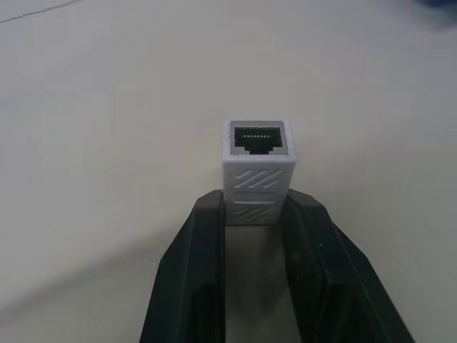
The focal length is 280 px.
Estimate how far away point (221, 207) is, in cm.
8.1
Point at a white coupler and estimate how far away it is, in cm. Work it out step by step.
Position in the image: (258, 166)
Edges: (223, 172), (293, 172)
Apparent size = 293 - 223 = 70 px
Physical size ≈ 1.9 cm
Distance from the camera = focal length × physical size / apparent size = 280 × 1.9 / 70 = 7.6 cm
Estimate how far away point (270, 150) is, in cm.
7.8
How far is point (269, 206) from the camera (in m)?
0.09
